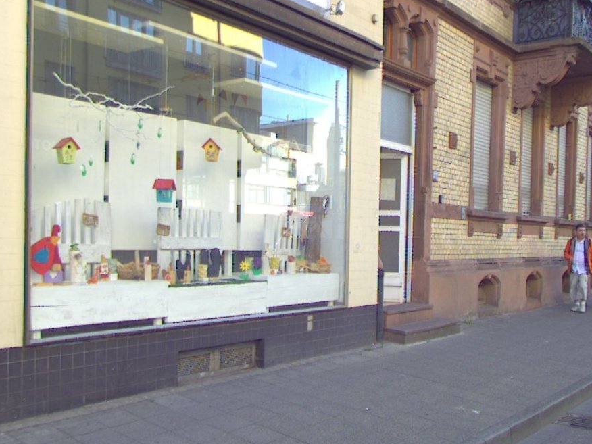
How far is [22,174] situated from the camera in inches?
212

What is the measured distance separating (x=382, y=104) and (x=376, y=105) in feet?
3.14

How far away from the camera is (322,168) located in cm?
800

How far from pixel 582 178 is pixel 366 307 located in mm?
9832

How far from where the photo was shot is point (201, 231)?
6749mm

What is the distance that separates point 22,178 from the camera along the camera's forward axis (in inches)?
211

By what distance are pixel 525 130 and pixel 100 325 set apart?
33.3 ft

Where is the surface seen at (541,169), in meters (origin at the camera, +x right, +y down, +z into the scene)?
(4.90, -0.99, 13.74)

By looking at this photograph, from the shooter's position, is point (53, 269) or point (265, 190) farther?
point (265, 190)

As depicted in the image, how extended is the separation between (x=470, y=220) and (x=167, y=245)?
6.12 m

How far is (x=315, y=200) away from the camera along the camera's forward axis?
7.76 metres

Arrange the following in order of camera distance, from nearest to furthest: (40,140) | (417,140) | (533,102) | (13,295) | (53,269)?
(13,295)
(53,269)
(40,140)
(417,140)
(533,102)

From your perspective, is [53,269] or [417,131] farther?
[417,131]

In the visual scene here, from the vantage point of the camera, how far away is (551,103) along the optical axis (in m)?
14.0

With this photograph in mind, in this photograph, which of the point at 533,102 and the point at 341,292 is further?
the point at 533,102

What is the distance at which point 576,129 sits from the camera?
611 inches

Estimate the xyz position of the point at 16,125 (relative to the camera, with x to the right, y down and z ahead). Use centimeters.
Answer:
(-192, -64, 453)

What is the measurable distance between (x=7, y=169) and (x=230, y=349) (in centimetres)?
276

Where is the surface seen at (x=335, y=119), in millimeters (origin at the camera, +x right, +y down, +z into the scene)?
(449, -1132, 7875)

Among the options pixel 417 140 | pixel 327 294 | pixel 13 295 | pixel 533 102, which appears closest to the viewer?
pixel 13 295

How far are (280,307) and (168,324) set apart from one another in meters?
1.74

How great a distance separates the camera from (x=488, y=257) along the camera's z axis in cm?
1142

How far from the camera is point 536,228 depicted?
13.4 meters
